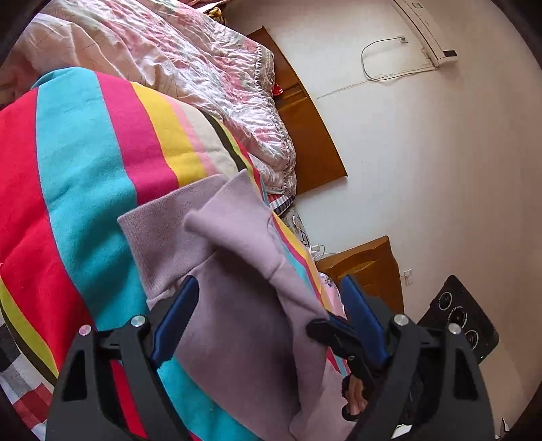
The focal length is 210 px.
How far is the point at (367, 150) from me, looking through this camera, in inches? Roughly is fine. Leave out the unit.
58

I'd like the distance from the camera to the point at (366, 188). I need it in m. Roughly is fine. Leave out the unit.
1.57

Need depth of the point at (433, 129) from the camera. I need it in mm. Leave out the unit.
1254

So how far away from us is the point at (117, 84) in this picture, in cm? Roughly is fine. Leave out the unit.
13

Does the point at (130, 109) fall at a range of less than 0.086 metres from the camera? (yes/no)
No

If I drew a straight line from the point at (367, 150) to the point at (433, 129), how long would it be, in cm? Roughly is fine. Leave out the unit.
68

